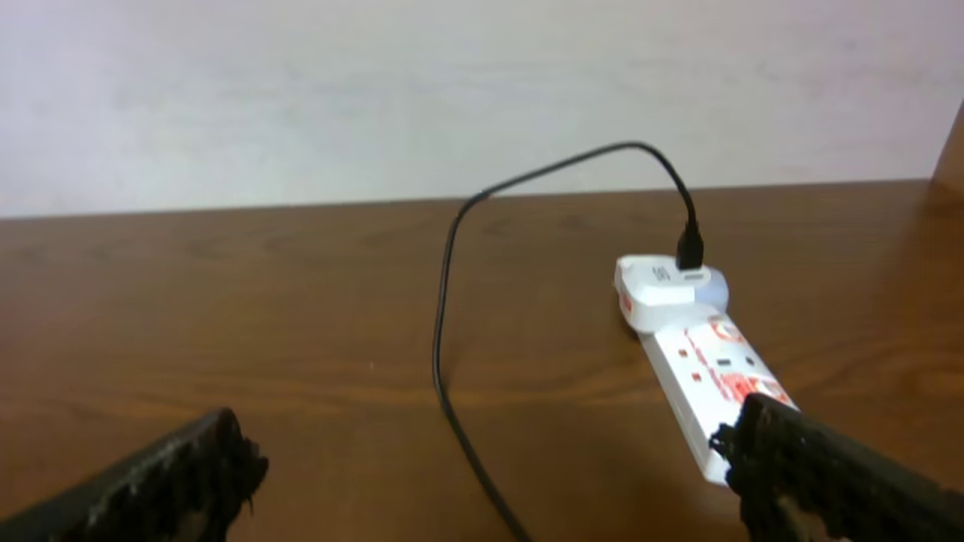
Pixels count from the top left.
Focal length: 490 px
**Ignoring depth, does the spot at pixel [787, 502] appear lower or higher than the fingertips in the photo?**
lower

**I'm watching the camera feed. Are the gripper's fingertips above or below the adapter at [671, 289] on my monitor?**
below

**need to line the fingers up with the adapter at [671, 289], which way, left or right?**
right

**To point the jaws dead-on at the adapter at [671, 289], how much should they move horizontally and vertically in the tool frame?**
right by 0.130 m, then down by 0.080 m

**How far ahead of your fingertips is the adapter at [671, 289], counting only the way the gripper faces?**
0.226 m

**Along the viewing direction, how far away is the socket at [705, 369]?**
0.307 m

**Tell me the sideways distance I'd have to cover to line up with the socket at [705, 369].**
right by 0.143 m

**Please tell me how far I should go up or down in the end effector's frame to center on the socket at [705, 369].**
down by 0.114 m

